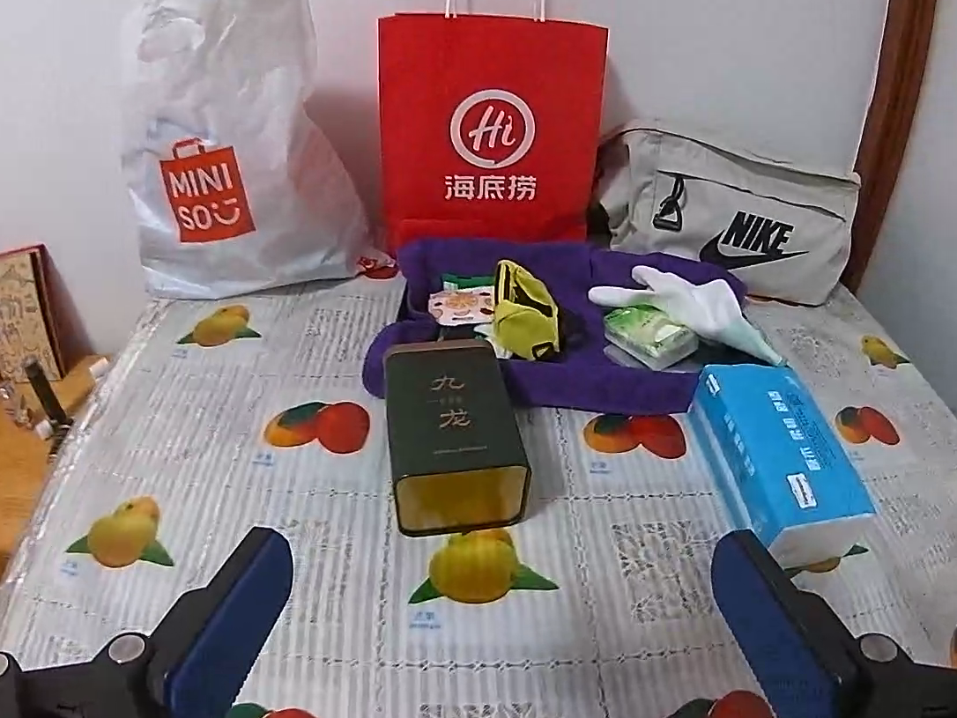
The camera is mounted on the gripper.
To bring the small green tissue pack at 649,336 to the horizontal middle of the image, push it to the left.
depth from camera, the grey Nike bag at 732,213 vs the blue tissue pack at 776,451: farther
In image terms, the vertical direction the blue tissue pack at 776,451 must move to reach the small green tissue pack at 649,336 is up.
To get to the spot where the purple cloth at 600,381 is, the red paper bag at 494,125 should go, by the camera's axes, 8cm right, 26cm down and 9cm back.
